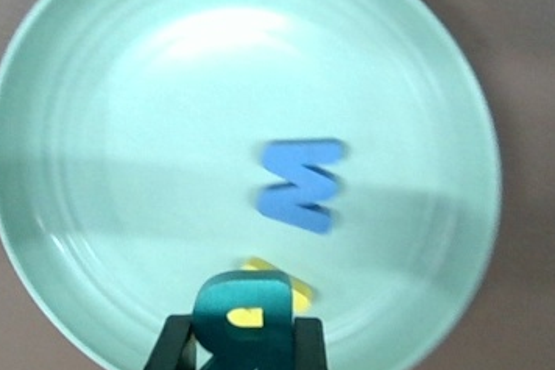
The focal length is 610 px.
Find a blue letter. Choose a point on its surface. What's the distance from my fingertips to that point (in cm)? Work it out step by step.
Where the fingertips would meet: pixel (242, 369), depth ≈ 16.4 cm
Blue letter: pixel (300, 183), depth ≈ 24.5 cm
Ahead = object depth - fingertip depth = 24.5 - 16.4 = 8.1 cm
Right of the fingertips ≈ 1.8 cm
Down from the fingertips ≈ -4.5 cm
Straight-line distance = sqrt(ahead^2 + right^2 + down^2) = sqrt(8.1^2 + 1.8^2 + (-4.5)^2) = 9.4 cm
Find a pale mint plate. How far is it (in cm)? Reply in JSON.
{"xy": [89, 120], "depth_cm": 25.2}
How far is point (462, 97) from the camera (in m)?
0.212
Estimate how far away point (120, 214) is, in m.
0.263
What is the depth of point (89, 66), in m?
0.243
